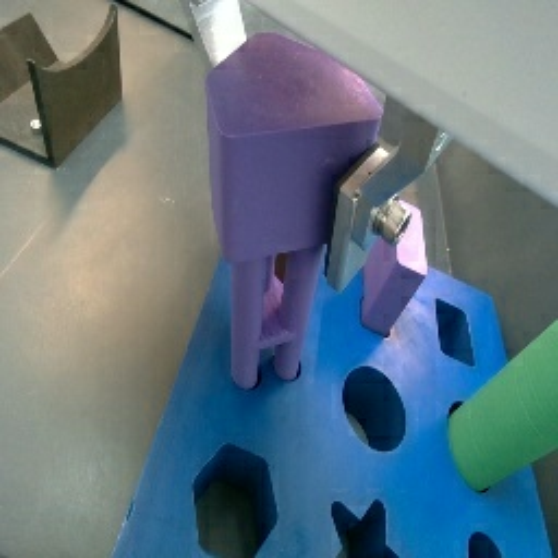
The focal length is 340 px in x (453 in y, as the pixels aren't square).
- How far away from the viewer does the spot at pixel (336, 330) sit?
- 0.238 m
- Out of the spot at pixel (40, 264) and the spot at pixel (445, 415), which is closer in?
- The spot at pixel (445, 415)
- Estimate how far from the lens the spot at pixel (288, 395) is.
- 0.203 m
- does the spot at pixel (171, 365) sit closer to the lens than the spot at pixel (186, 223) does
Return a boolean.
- True
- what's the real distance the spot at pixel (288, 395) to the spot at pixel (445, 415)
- 0.109 m
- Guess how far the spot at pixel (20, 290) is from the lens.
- 0.246 m
